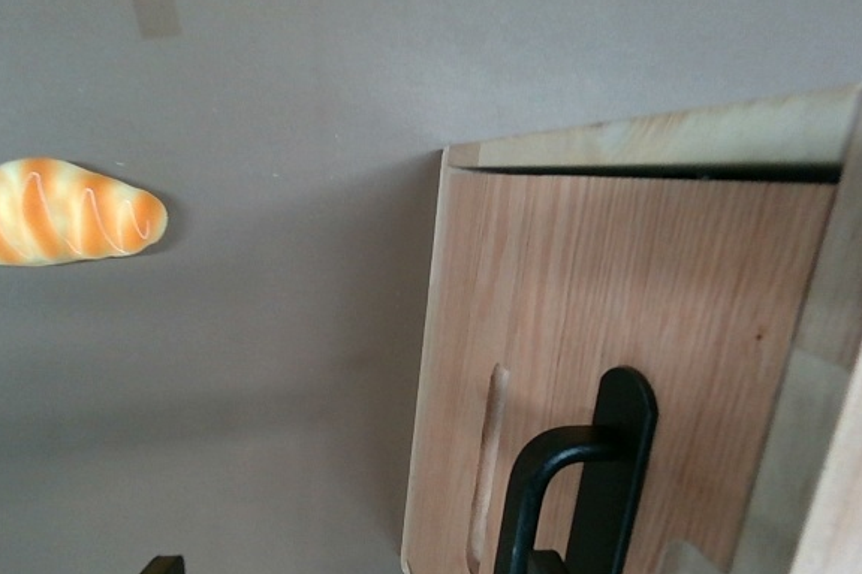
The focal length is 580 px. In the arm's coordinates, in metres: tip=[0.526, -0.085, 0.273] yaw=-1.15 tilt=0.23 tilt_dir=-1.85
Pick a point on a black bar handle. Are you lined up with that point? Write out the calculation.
Black bar handle: pixel (578, 537)
Going straight down, the gripper lands at: (310, 309)
Offset right in the picture ≈ 0.080 m
Offset up in the picture ≈ -0.026 m
Picture right, in the arm's axes = (cos(yaw), sin(yaw)) = (cos(-1.15), sin(-1.15)) = (0.408, -0.913)
Picture up, in the arm's axes = (-sin(yaw), cos(yaw)) = (0.913, 0.408)
Move = offset right × picture right + offset up × picture up = 0.080 × (0.408, -0.913) + (-0.026) × (0.913, 0.408) = (0.009, -0.084) m
Target = tip + move = (0.526, -0.085) + (0.009, -0.084) = (0.535, -0.169) m
Length of the move = √(0.009² + (-0.084)²) = 0.084 m
Lined up (within 0.02 m)? 0.084 ≥ 0.02, so no
